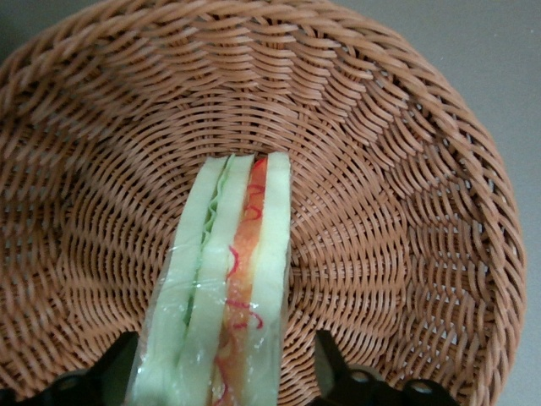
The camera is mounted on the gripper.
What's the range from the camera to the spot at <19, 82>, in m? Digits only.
0.144
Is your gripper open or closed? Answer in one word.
Open
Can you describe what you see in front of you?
I'm looking down into a round, brown woven basket on a plain grey surface. Inside it is a plastic-wrapped sandwich with pale bread and colourful fillings, and my two dark gripper fingers show at the bottom of the view.
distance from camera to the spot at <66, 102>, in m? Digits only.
0.162
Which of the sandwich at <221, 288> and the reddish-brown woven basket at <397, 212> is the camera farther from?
reddish-brown woven basket
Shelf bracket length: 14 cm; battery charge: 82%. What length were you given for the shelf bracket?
The shelf bracket's length was given as 14 cm.
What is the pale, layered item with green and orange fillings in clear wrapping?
It looks like a sandwich in clear plastic packaging.
